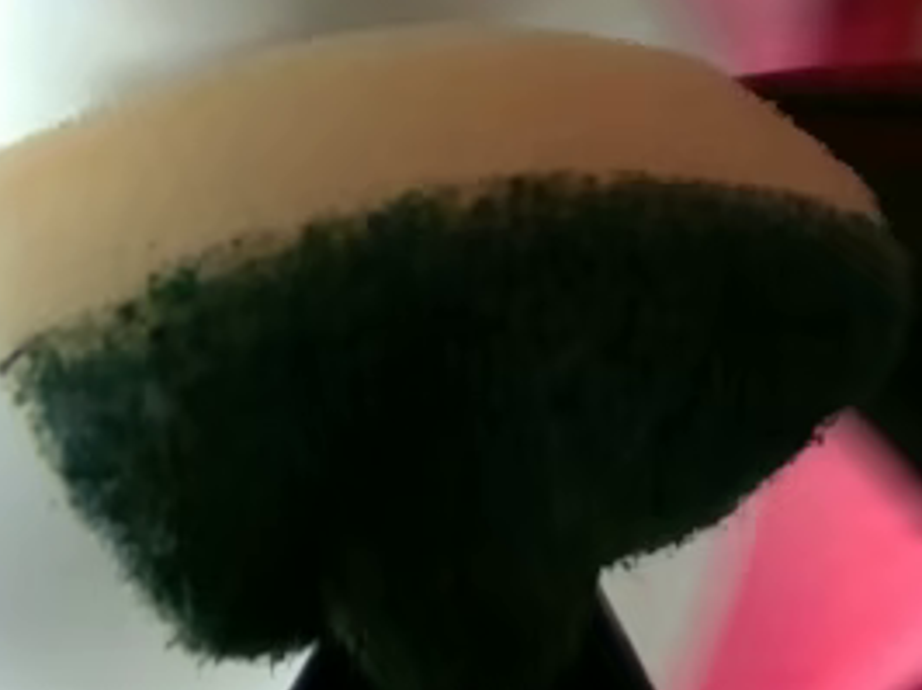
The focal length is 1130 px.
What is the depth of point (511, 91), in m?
0.073
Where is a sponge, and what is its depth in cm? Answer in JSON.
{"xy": [445, 289], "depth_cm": 6.5}
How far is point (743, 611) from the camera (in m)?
0.204
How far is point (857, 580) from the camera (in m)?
0.226
